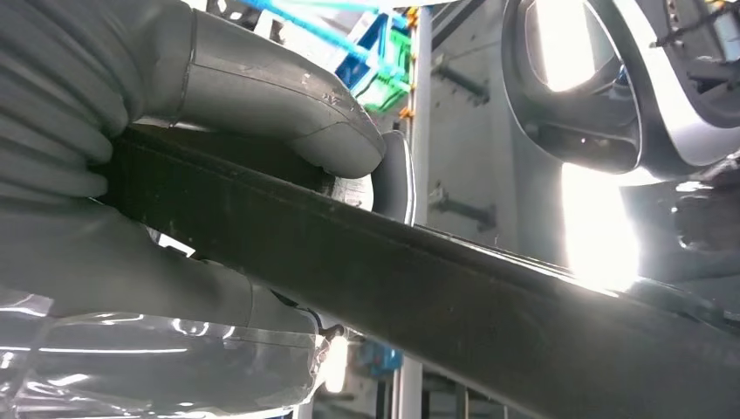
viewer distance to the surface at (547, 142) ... 0.373 metres
